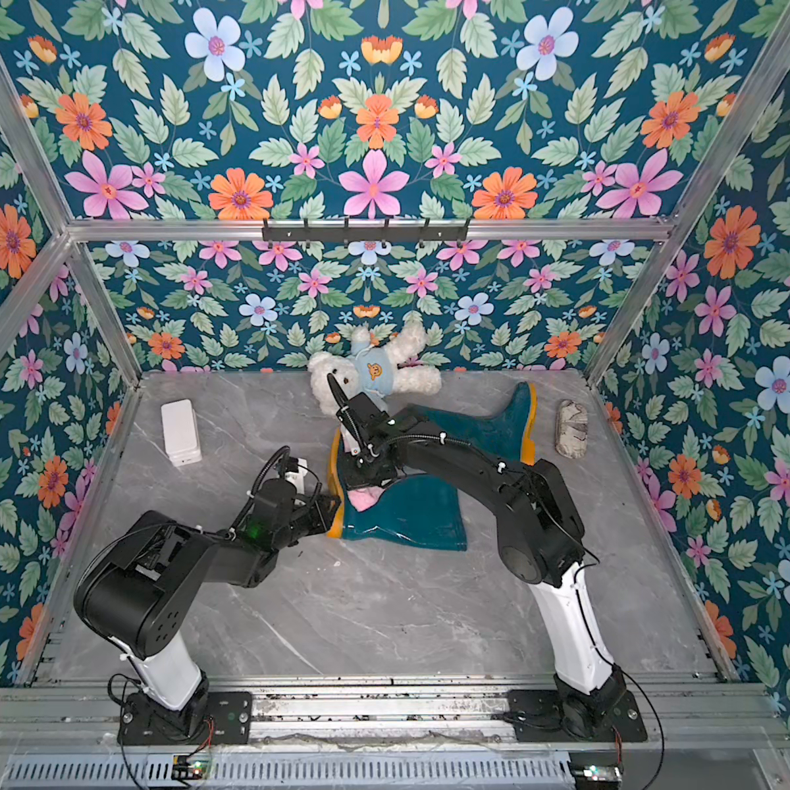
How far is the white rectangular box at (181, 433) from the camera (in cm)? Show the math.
Edge pixels: (176, 400), (186, 466)
Real span ~ 15.5 cm
Span in pixels = sqrt((186 - 176)**2 + (466 - 400)**2) = 67 px
Focal length ~ 480 px
Depth = focal length * real span / span in pixels = 480 * 15.5 / 67 = 111.0 cm
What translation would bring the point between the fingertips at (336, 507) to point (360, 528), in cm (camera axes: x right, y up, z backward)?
4.6, -3.3, 3.0
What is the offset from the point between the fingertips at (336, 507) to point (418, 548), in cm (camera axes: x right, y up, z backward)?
16.0, -7.8, 0.6
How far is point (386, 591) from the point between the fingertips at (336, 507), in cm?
17.9
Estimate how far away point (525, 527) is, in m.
0.552
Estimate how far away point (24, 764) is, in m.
0.720
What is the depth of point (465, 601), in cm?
87.4
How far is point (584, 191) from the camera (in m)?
0.907
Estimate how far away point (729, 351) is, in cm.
84.8
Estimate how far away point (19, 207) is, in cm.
84.8
